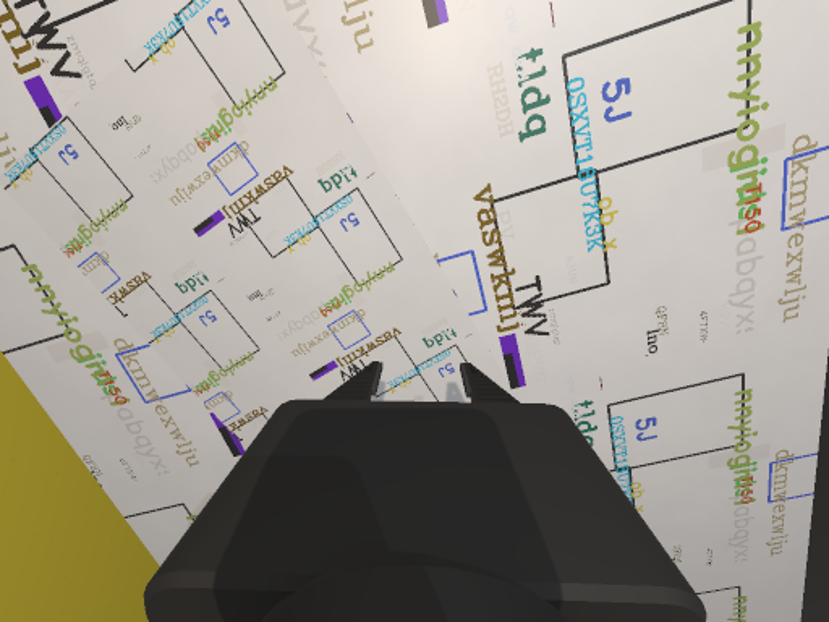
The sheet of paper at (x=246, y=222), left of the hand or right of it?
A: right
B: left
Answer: B
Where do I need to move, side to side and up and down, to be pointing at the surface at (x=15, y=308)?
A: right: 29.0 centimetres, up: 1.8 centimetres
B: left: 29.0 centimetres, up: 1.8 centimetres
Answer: B
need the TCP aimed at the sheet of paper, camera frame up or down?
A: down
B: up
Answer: B
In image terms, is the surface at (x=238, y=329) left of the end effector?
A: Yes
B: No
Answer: A
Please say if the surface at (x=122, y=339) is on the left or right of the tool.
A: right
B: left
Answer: B
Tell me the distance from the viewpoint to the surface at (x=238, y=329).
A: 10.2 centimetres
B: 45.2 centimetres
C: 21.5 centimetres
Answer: C
